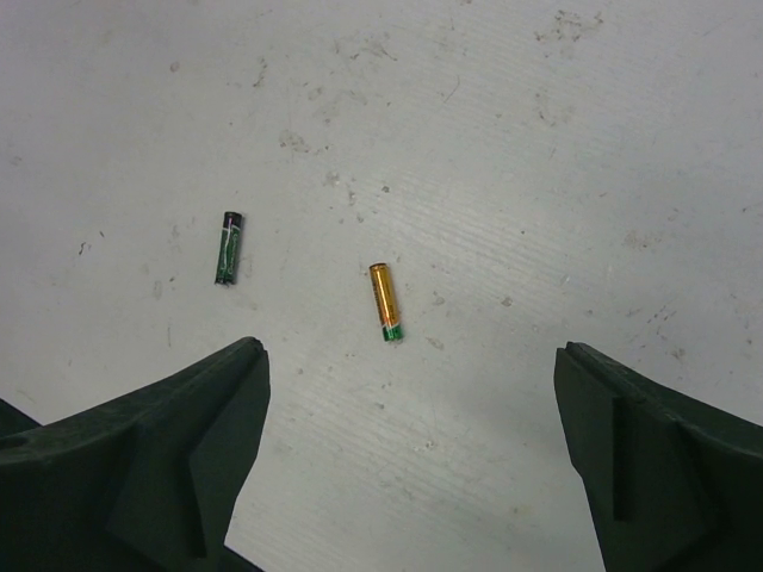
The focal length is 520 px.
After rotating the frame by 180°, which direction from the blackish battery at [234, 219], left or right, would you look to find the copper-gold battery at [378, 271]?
left

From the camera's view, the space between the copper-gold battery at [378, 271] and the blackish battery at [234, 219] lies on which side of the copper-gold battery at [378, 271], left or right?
left

